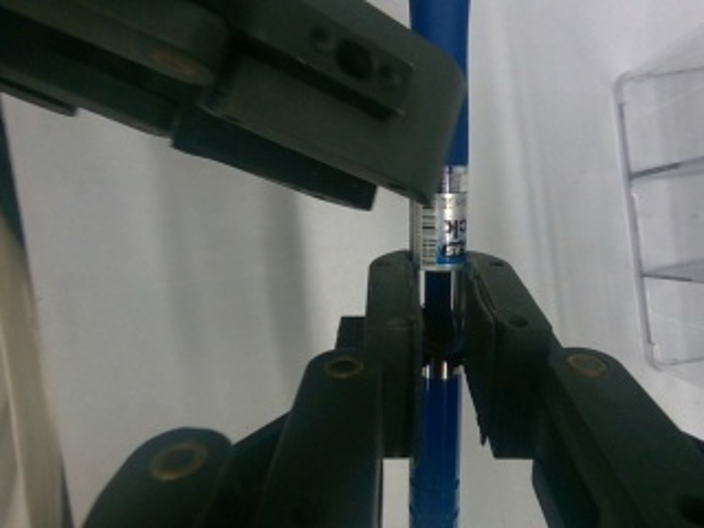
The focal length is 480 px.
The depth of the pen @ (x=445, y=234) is 0.088 m.
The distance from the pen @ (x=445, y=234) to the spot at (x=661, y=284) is 0.150 m.
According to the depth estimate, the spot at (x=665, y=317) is 0.188 m from the camera.
